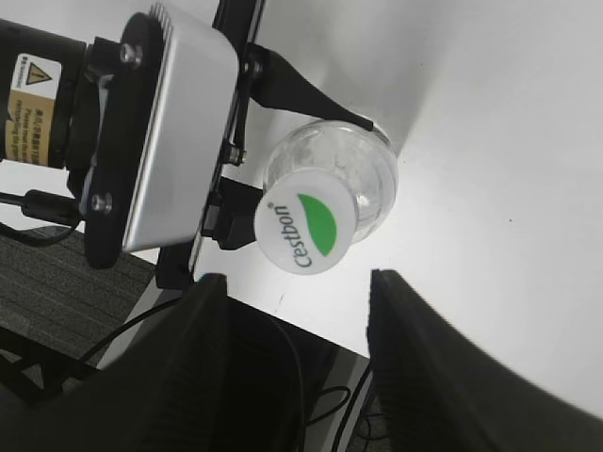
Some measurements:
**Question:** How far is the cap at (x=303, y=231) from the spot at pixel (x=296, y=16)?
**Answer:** 7.9 inches

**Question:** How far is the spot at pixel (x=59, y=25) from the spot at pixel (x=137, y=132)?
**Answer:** 10.1 inches

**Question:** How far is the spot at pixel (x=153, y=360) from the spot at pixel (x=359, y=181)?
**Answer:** 4.8 inches

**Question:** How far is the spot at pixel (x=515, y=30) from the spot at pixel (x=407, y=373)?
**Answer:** 10.0 inches

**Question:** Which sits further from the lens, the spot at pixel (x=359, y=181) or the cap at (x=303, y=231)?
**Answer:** The spot at pixel (x=359, y=181)

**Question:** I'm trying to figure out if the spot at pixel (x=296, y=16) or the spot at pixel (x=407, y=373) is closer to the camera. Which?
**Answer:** The spot at pixel (x=407, y=373)

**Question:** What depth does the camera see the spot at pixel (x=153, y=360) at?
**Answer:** 3.1 inches

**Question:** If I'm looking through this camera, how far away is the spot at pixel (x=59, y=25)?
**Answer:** 12.9 inches

